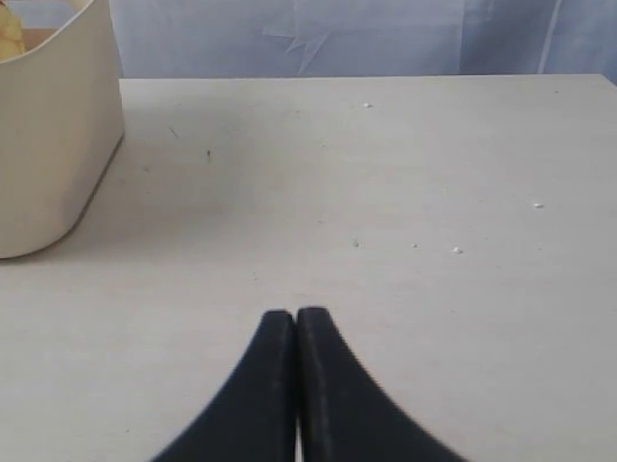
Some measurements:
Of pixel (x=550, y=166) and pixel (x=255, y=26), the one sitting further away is pixel (x=255, y=26).
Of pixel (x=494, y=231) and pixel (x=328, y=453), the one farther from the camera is pixel (x=494, y=231).
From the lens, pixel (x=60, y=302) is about 383 mm away.
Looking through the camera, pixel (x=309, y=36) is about 771 mm away.
